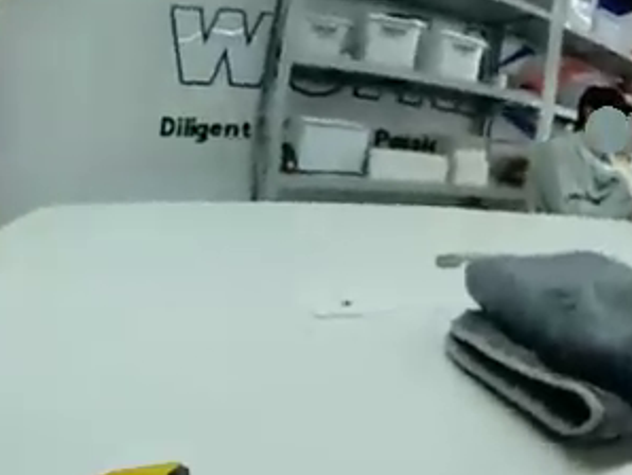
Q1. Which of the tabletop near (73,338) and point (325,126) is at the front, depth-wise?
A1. the tabletop near (73,338)

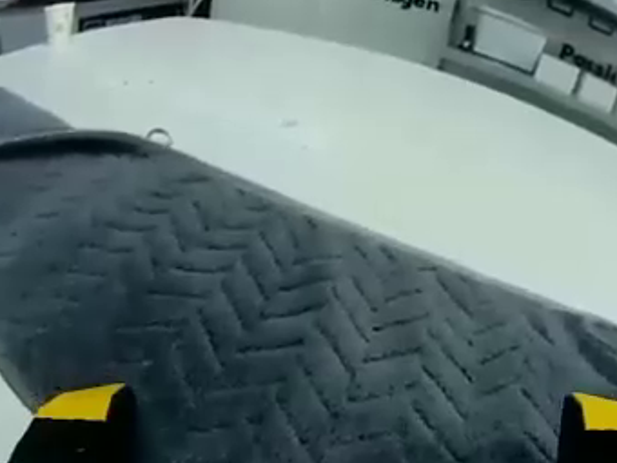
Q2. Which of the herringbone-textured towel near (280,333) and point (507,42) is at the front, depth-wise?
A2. the herringbone-textured towel near (280,333)

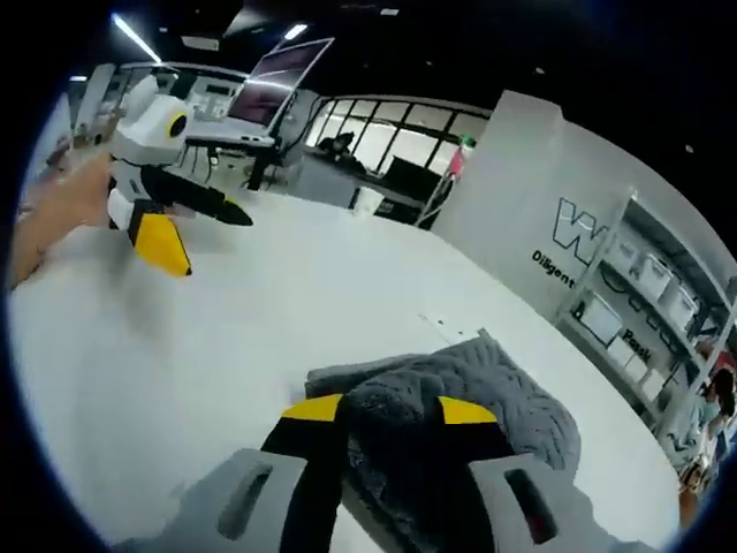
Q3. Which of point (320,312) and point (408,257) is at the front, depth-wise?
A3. point (320,312)

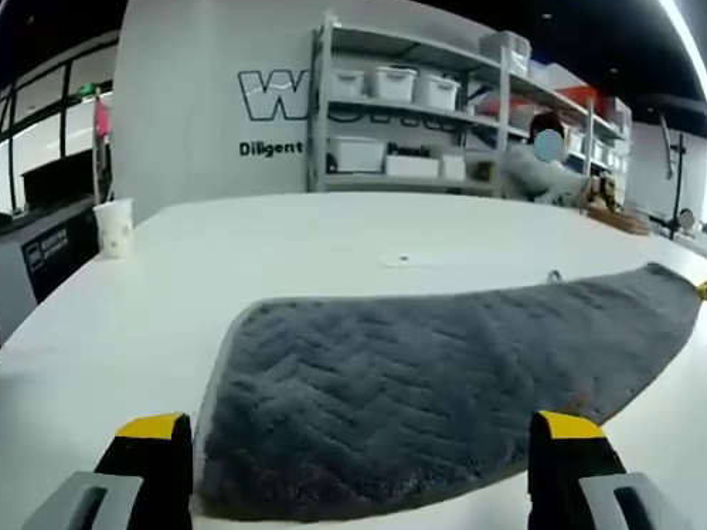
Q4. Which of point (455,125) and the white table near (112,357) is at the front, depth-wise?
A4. the white table near (112,357)

